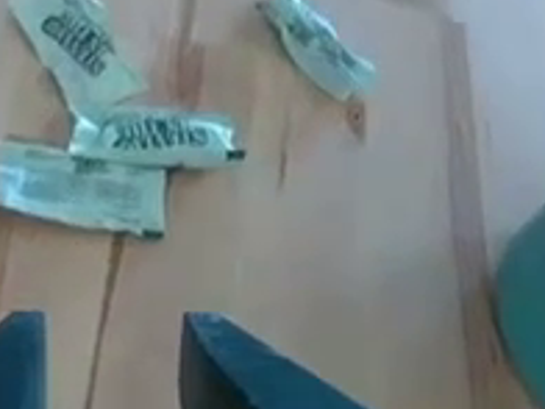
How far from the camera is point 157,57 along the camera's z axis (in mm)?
348

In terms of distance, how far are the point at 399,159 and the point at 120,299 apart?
12.5 centimetres

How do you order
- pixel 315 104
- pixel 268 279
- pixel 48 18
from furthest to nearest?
pixel 315 104 → pixel 48 18 → pixel 268 279

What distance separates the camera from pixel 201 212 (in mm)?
316

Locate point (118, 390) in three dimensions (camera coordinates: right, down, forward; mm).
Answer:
(-47, 56, 272)

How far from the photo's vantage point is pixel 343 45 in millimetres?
373

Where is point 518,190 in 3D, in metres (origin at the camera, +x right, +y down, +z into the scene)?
(0.088, -0.005, 0.369)

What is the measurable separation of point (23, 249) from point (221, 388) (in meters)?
0.21

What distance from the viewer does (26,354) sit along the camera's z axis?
88 millimetres

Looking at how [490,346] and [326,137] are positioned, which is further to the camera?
[326,137]

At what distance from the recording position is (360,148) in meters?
0.35

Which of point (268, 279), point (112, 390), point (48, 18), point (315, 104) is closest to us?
point (112, 390)

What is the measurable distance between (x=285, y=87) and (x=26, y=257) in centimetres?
12.8

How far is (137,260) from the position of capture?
0.977ft

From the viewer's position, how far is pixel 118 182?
0.31 meters

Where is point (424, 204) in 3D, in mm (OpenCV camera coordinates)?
(52, 0, 350)

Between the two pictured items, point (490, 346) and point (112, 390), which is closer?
point (112, 390)

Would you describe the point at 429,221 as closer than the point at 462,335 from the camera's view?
No

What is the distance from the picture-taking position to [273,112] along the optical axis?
0.35 m

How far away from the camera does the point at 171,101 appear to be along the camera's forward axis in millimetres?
338

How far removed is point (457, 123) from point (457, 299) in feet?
0.26

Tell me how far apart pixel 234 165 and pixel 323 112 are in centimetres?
4.7

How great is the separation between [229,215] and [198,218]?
11 mm
